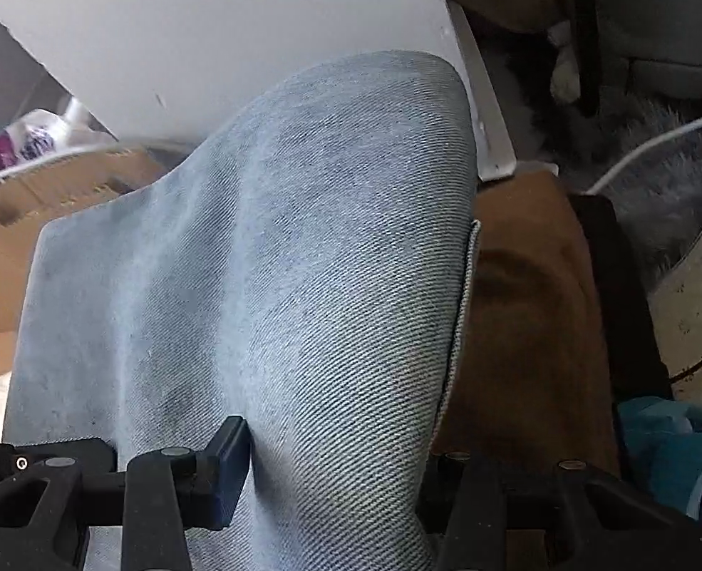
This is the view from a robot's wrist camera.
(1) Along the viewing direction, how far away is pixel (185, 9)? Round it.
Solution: about 26 cm
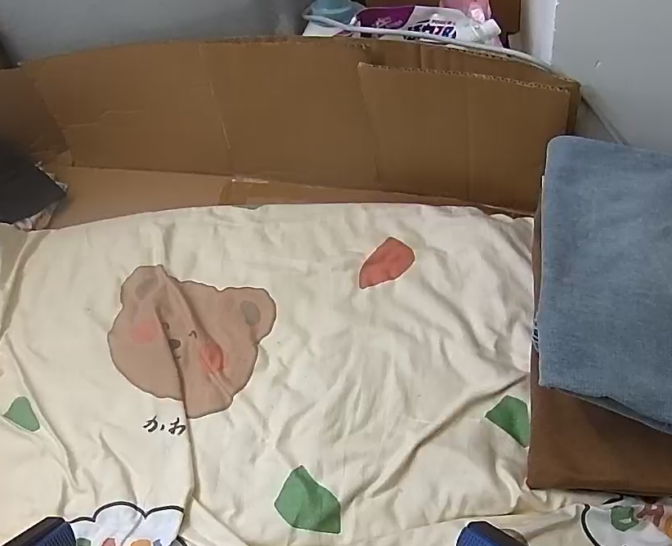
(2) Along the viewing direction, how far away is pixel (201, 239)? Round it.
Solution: about 77 cm
